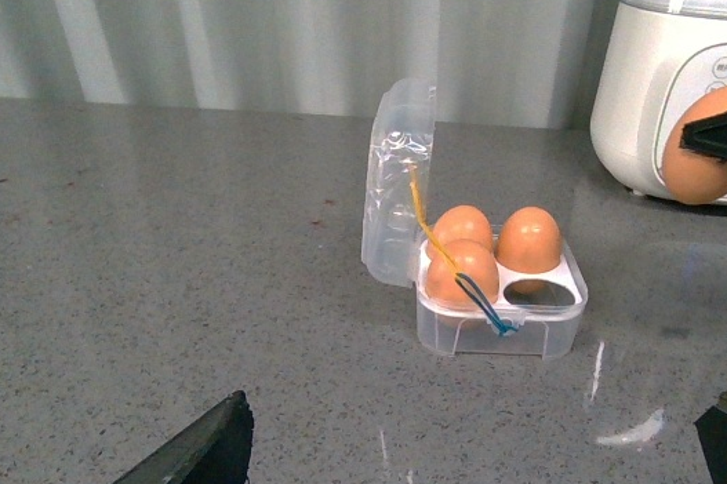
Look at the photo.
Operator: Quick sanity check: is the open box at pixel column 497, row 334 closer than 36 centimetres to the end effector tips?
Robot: yes
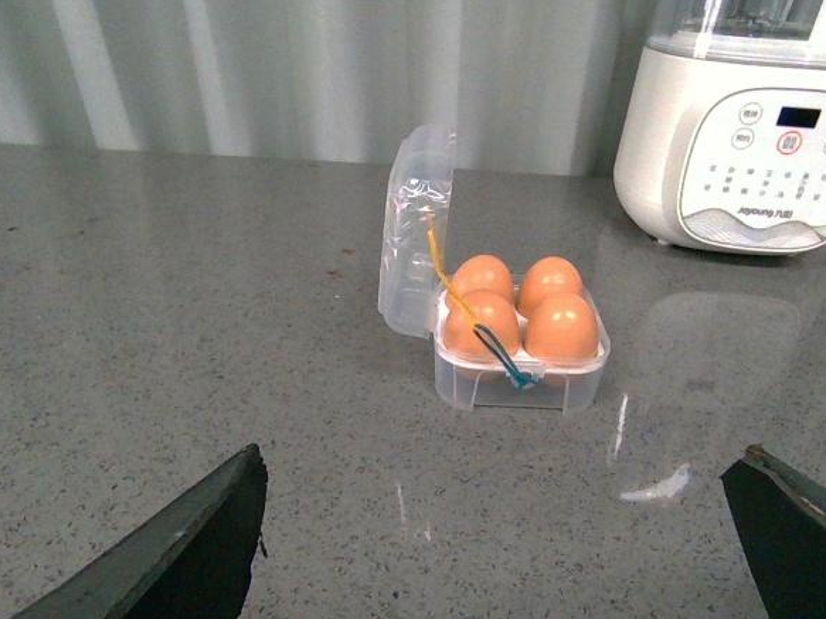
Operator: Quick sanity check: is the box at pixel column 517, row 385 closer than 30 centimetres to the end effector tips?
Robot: yes
